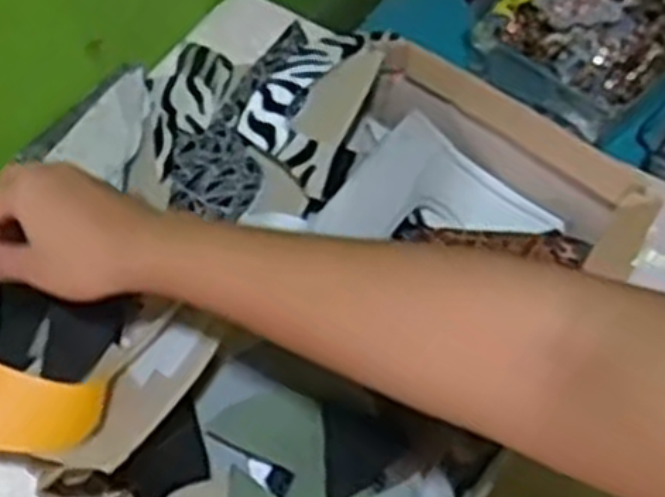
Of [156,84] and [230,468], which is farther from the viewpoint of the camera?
[156,84]

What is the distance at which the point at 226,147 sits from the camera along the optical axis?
2.297 feet

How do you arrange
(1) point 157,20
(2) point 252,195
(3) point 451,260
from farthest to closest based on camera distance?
(1) point 157,20
(2) point 252,195
(3) point 451,260

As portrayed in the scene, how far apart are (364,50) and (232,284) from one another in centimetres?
25.1

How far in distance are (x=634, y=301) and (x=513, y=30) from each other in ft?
1.922

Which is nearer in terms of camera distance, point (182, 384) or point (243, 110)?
point (182, 384)

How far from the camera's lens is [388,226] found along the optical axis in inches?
27.12

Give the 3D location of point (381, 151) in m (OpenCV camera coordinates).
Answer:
(0.029, -0.058, 0.669)

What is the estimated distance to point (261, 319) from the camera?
488mm

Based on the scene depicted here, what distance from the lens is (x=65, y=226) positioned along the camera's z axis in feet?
1.765

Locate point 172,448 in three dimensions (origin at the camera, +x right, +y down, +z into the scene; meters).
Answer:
(-0.089, 0.111, 0.607)

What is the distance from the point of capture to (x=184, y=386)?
59.0 centimetres

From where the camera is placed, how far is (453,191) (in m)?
0.691

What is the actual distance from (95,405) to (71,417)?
0.047ft

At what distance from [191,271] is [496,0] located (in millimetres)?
551

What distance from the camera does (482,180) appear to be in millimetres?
699

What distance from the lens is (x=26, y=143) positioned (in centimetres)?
69.5

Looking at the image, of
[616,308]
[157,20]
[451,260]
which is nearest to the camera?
[616,308]

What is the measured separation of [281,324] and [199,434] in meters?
0.156

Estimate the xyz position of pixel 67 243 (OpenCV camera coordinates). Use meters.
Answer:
(-0.133, -0.002, 0.539)

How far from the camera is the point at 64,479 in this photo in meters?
0.538

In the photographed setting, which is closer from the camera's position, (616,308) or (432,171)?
(616,308)

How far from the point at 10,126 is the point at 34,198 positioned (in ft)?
0.501
